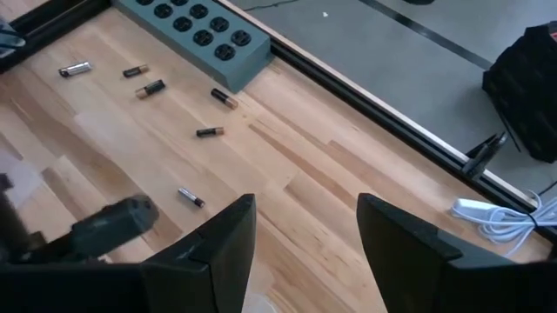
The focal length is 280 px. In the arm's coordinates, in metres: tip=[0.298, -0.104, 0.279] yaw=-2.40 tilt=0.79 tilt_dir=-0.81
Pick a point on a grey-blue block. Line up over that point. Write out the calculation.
Grey-blue block: pixel (232, 65)
Spot straight below the gripper: (296, 263)
Gap right in the image ≈ -0.099 m
Gap up in the image ≈ 0.297 m
Image right, in the arm's axes = (cos(yaw), sin(yaw)) = (cos(-2.40), sin(-2.40)) = (-0.737, -0.675)
Image up, in the arm's axes = (-sin(yaw), cos(yaw)) = (0.675, -0.737)
Move = gap right × image right + gap up × image up = -0.099 × (-0.737, -0.675) + 0.297 × (0.675, -0.737) = (0.273, -0.152) m
Target = tip + move = (0.298, -0.104) + (0.273, -0.152) = (0.571, -0.256) m
Distance to move = √(0.273² + (-0.152)²) = 0.312 m
Lined up to begin with (within 0.02 m)? 0.312 ≥ 0.02, so no
